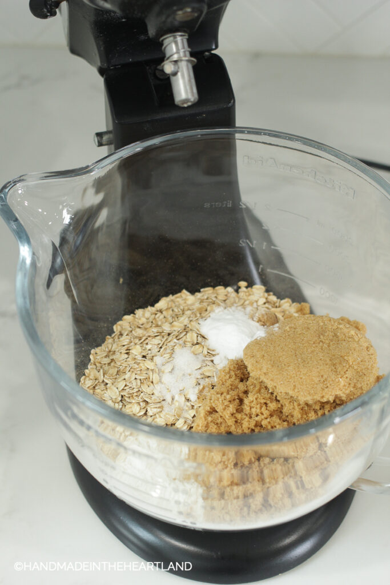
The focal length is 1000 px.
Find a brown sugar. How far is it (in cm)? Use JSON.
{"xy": [290, 376], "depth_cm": 65.8}
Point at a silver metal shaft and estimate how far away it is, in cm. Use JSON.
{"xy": [179, 68], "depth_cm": 66.2}
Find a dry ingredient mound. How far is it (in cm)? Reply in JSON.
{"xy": [178, 349], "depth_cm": 75.4}
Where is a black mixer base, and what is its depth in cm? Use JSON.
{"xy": [215, 544], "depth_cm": 67.9}
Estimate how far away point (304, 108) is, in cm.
101.0
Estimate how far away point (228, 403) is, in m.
0.682
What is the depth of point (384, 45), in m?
1.032
